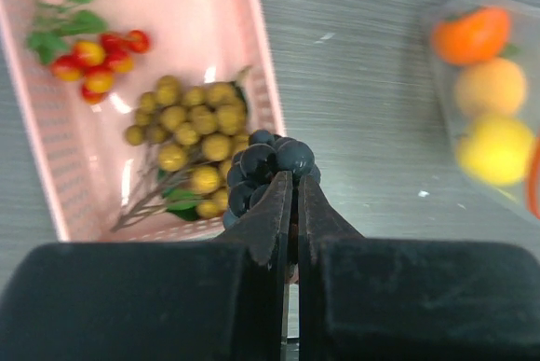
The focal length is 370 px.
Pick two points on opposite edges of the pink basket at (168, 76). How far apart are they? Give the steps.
Physical size ≈ 21.2 cm
Opposite edges: (19, 100), (270, 60)
Size in pixels = √((270 - 19)² + (100 - 60)²) = 254 px
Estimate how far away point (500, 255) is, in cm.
3.4
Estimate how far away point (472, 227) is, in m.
0.51
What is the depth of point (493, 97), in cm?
40.5
